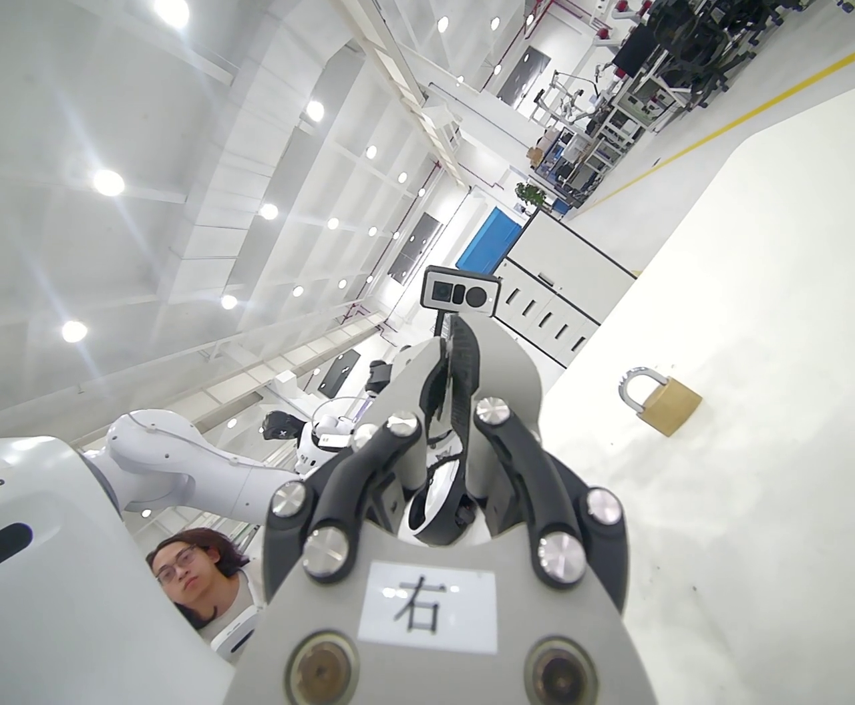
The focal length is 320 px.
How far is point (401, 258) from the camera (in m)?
6.430
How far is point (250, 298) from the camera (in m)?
4.349
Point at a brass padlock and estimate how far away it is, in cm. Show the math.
Position in the image: (672, 402)
Edges: (641, 419), (670, 377)
Span in the image = √((670 − 641)² + (419 − 377)²) = 51 px
True span ≈ 4.2 cm
Depth = focal length × true span / span in the image = 320 × 4.2 / 51 = 26.4 cm
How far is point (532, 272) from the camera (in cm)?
202.8
